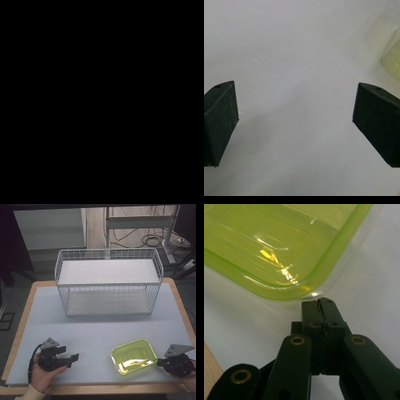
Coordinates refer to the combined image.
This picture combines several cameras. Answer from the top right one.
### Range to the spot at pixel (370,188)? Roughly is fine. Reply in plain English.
The spot at pixel (370,188) sits about 15 centimeters away.

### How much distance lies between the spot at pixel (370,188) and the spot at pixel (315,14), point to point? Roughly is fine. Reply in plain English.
I'd say 20 centimeters.

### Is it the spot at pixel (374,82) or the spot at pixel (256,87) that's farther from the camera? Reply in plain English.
The spot at pixel (374,82), I'd say.

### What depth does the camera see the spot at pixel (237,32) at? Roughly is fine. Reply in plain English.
I'd estimate 17 centimeters.

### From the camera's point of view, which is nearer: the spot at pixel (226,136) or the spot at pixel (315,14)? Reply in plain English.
It's the spot at pixel (226,136).

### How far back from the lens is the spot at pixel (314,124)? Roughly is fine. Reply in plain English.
Roughly 15 centimeters.

